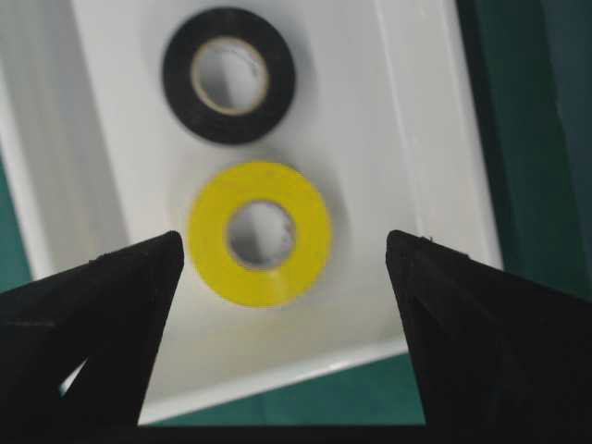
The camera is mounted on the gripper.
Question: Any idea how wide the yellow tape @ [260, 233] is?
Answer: Looks like 0.072m.

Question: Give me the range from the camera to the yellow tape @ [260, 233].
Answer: It's about 0.318m away.

